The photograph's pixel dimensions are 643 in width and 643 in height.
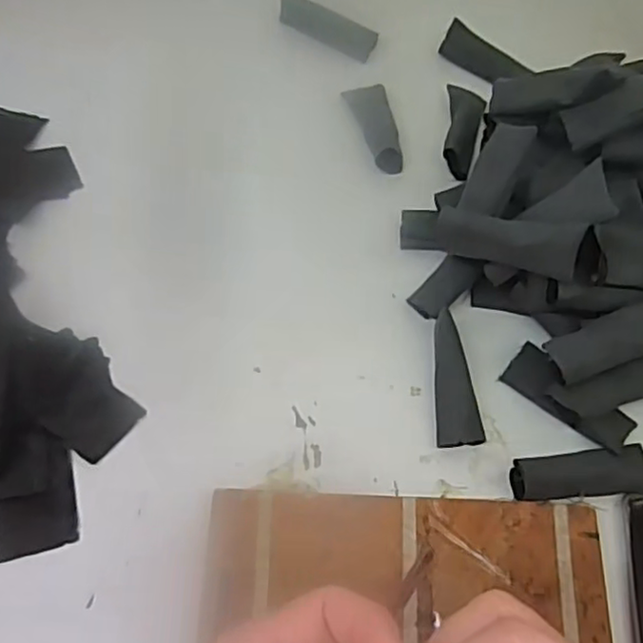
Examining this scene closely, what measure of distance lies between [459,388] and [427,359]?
3.8cm

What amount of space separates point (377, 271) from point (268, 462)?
7.73 inches

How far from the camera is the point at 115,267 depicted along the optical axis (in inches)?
23.02

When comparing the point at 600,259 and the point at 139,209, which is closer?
the point at 600,259

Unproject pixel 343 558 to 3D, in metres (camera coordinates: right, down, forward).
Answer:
(0.016, 0.164, 0.444)

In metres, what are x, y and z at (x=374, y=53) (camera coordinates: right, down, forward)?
(0.056, -0.276, 0.701)

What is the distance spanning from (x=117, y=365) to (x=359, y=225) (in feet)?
0.803

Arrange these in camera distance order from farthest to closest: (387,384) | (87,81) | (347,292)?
(87,81) → (347,292) → (387,384)

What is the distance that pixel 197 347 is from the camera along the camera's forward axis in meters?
0.546

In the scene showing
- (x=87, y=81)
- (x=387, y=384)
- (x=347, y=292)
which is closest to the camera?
(x=387, y=384)

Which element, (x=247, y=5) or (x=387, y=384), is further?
(x=247, y=5)

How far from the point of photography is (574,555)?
0.442 meters

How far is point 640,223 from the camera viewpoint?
20.30 inches

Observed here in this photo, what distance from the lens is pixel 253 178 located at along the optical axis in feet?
2.096

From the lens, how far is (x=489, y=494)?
47.0 cm

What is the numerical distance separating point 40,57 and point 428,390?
535mm

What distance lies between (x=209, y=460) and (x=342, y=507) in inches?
4.17

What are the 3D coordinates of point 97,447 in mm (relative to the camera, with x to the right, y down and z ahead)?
(-165, 94, 490)

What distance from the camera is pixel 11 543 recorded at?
46.0 centimetres

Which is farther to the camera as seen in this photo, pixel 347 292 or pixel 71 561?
pixel 347 292

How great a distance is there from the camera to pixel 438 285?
540 millimetres

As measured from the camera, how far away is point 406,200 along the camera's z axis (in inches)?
24.28

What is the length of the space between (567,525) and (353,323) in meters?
0.228
